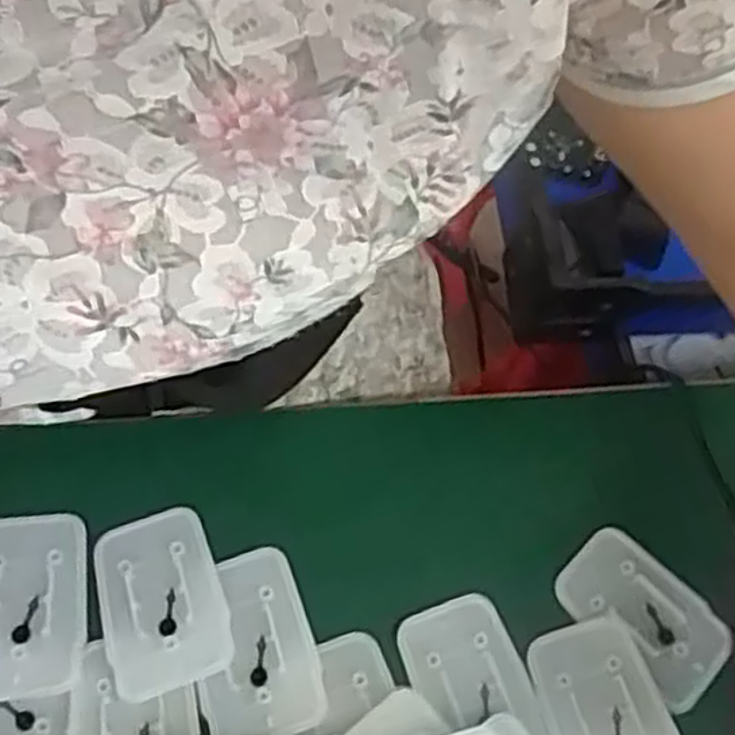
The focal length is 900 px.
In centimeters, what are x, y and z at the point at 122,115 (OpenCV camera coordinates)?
(-6.2, -6.3, 22.6)

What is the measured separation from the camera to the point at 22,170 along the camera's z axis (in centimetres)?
23.4

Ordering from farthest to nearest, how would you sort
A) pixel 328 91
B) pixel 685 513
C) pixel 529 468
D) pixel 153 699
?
pixel 529 468, pixel 685 513, pixel 153 699, pixel 328 91

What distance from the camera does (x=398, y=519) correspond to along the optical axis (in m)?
0.46

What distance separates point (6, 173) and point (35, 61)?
1.63 inches

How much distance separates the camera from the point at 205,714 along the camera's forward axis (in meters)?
0.34

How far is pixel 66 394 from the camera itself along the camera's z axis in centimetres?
27.8

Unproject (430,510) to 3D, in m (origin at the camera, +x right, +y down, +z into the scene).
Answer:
(0.032, 0.072, 0.459)

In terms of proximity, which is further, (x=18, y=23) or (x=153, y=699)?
(x=153, y=699)

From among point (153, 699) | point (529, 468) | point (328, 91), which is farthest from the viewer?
point (529, 468)

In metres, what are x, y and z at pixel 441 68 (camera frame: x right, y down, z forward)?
(0.018, -0.074, 0.219)

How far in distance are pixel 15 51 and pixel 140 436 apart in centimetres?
28.5

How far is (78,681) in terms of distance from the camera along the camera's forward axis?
340 mm

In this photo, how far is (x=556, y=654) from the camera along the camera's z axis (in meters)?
0.36

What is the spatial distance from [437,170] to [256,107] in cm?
5.2

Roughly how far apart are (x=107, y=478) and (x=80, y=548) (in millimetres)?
88

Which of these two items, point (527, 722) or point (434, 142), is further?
point (527, 722)

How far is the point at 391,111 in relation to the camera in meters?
0.23

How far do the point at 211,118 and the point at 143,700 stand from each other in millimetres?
219

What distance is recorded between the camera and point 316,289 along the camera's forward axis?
0.26 m

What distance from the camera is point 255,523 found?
1.519 feet

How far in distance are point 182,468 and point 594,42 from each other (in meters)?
0.30

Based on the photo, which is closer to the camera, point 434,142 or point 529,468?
point 434,142
